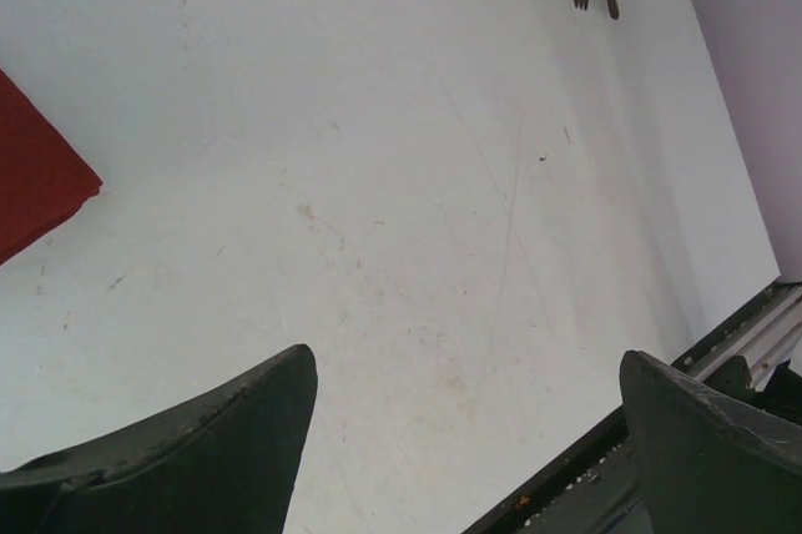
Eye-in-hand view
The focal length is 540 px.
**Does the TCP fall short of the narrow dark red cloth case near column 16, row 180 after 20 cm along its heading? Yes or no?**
No

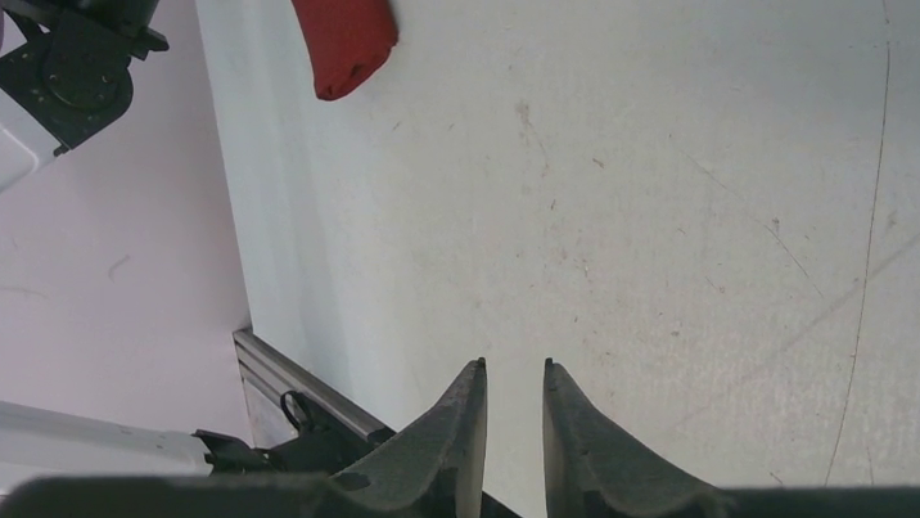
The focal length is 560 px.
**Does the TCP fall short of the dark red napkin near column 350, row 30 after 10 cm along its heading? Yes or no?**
Yes

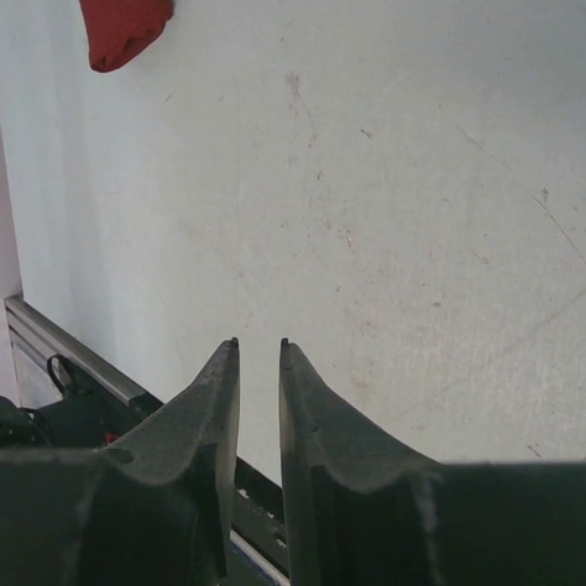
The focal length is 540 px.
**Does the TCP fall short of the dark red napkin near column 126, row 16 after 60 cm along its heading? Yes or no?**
No

